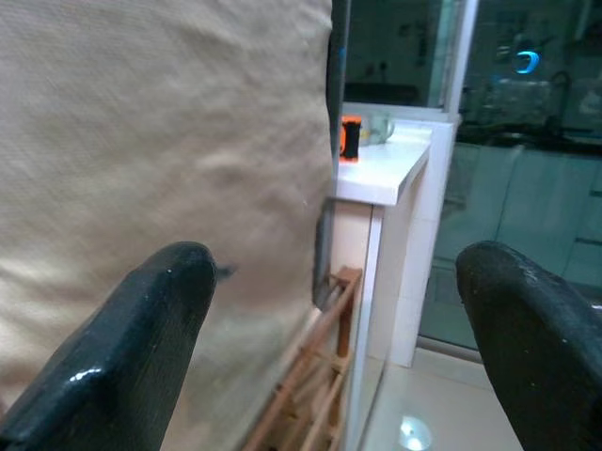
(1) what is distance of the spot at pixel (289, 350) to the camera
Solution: Approximately 39.6 cm.
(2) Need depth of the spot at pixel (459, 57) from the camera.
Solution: Estimated at 108.5 cm.
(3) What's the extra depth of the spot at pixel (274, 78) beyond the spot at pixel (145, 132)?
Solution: Just about 9.8 cm.
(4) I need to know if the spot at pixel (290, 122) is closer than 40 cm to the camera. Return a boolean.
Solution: True
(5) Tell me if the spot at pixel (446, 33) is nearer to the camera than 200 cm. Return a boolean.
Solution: True
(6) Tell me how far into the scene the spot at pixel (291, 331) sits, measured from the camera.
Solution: Roughly 39.3 cm from the viewpoint.
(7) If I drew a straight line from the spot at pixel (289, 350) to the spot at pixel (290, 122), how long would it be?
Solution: approx 23.0 cm
